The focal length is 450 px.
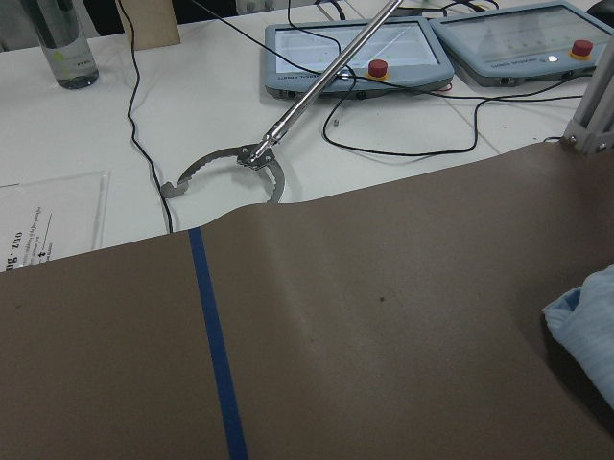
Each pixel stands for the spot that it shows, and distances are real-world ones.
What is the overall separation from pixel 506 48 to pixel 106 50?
28.28 inches

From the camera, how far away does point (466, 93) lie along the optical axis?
70.5 cm

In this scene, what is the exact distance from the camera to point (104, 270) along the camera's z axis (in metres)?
0.346

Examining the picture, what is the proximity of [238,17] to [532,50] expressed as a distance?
566mm

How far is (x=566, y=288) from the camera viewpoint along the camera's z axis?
32.6 cm

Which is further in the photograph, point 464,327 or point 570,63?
point 570,63

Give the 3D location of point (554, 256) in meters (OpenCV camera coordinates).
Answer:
(0.192, 0.018, 0.347)

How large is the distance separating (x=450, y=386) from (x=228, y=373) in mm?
140

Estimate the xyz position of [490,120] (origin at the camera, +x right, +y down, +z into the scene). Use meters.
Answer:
(0.269, -0.165, 0.656)

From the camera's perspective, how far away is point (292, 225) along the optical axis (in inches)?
14.66

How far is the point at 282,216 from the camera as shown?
1.243 ft

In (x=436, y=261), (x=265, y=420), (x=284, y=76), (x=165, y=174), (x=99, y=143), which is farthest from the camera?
(x=284, y=76)

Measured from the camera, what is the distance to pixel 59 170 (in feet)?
1.956

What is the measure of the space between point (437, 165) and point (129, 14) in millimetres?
597

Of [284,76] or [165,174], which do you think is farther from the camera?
[284,76]

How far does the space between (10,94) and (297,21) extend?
54.0 cm

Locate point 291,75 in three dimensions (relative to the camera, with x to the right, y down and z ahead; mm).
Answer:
(-26, -246, 698)

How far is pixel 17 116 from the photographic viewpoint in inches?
27.16

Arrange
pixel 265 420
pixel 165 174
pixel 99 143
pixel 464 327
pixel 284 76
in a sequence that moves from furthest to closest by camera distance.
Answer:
pixel 284 76 → pixel 99 143 → pixel 165 174 → pixel 464 327 → pixel 265 420

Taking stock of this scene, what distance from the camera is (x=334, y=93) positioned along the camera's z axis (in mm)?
681

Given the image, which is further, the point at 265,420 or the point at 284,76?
the point at 284,76

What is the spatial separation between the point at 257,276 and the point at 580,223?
0.269m

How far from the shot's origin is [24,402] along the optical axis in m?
0.276
